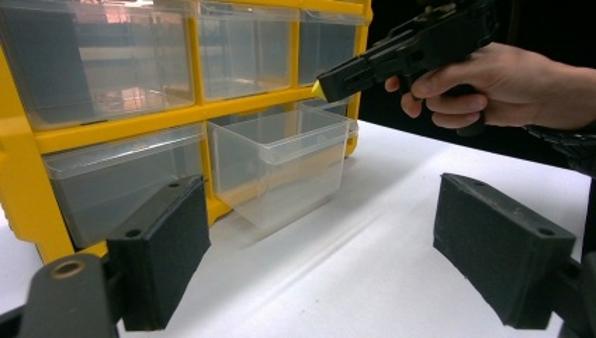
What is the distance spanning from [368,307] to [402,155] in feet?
1.109

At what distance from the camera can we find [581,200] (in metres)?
0.389

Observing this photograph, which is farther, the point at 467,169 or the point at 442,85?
the point at 467,169

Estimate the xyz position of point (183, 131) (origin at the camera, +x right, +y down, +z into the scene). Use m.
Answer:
(-0.095, -0.031, 0.256)

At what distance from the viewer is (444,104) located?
262 millimetres

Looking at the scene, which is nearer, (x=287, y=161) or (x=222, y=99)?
(x=287, y=161)

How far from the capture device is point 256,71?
30.6 centimetres

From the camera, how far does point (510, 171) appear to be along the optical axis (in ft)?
1.544

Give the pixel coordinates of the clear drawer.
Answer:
(281, 165)

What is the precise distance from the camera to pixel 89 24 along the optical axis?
0.195m

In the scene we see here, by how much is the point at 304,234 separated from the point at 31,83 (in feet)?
0.775

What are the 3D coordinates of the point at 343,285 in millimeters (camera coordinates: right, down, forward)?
(38, 93, 243)

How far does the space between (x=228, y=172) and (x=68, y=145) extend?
0.118 m

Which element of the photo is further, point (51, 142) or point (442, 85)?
point (442, 85)

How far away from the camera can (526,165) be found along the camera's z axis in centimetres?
49.3

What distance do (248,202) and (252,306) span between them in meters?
0.086

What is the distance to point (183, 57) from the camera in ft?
0.805

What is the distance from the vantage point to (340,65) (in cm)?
25.6
